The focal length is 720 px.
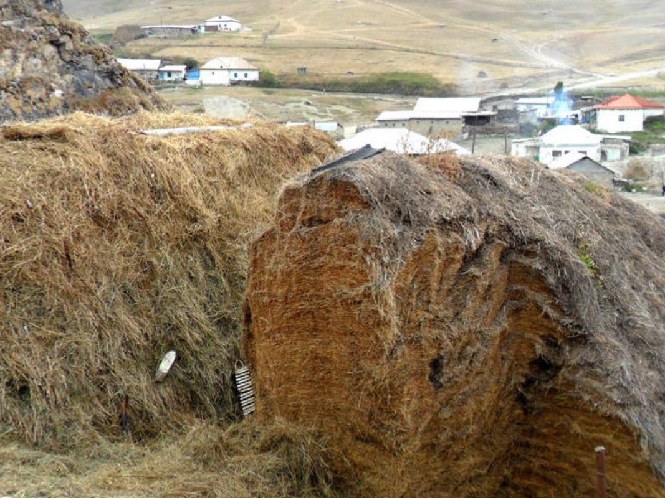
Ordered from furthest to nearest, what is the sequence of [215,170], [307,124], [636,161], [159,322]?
[636,161] → [307,124] → [215,170] → [159,322]

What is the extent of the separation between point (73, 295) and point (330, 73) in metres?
65.2

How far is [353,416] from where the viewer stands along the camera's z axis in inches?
251

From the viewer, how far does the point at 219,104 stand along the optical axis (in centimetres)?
2259

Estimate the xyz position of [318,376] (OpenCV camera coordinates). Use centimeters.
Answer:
(-13, 117, 658)

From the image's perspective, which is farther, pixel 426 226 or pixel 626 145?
pixel 626 145

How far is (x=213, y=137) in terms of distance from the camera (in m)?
10.4

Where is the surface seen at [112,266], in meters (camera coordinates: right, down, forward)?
(-2.42, 0.20, 7.91)

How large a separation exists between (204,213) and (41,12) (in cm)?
741

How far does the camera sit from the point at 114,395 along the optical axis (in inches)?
282

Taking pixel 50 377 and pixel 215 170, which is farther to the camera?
pixel 215 170

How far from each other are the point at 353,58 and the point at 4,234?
245 feet

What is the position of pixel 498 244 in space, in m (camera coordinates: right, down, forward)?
(1.62, -0.04, 6.96)

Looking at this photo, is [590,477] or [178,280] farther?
[178,280]

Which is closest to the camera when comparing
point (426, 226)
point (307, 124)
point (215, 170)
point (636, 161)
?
point (426, 226)

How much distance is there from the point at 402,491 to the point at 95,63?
36.2 ft

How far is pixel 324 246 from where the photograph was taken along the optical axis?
6188 mm

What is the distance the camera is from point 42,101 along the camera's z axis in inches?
510

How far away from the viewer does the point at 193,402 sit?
25.4ft

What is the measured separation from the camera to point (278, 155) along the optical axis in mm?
11190

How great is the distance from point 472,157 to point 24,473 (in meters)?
5.48

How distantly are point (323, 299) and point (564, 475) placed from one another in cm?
305

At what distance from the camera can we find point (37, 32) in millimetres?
13423
